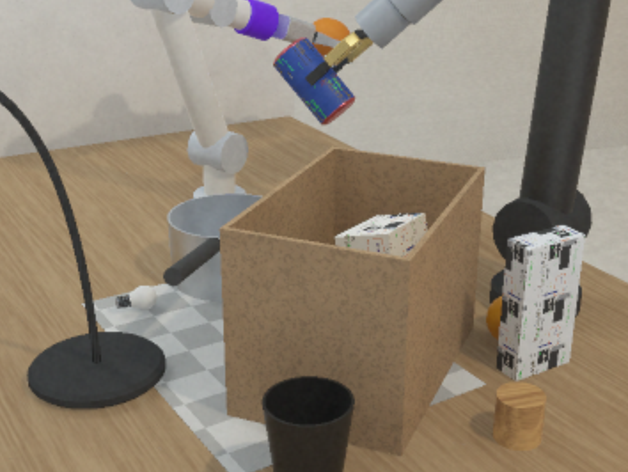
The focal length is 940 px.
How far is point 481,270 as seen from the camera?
4.534 feet

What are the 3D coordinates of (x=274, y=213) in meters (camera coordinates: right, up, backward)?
(-0.044, 0.025, -1.052)

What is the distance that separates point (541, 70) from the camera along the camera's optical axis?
1.133 metres

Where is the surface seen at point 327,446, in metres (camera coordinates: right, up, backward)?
(0.012, -0.189, -0.846)

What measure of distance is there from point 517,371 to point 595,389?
3.64 inches

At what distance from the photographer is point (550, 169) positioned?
1159 millimetres

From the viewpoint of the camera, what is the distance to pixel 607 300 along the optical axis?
1.290 metres

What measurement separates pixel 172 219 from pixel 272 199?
1.108 feet

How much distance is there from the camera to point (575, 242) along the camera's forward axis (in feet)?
3.495

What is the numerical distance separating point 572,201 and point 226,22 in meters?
0.667

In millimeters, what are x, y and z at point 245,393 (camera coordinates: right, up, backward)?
(-73, -168, -1012)

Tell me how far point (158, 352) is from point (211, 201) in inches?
13.06

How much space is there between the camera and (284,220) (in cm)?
108.2

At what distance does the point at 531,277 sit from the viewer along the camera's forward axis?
104.7 centimetres

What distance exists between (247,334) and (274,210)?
0.149 m

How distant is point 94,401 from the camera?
104.0 cm

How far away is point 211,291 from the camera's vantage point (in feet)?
4.206
